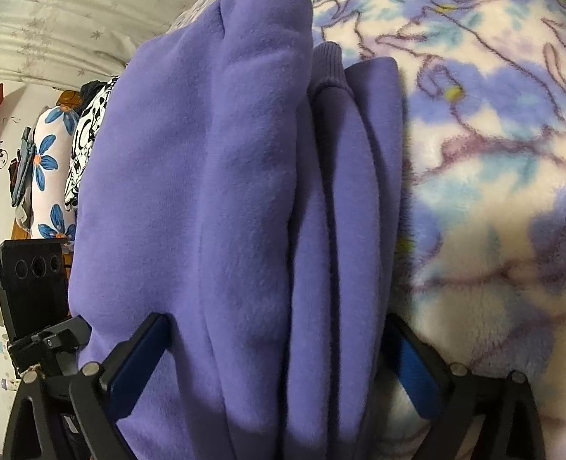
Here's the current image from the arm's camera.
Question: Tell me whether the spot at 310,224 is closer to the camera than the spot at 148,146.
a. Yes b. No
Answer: a

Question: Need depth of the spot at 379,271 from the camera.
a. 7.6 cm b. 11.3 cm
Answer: a

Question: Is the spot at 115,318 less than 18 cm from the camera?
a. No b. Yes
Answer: b

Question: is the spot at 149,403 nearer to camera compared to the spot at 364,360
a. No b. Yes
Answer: a

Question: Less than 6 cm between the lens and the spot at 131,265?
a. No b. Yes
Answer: a

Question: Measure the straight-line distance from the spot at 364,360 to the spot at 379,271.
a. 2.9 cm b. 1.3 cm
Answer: a

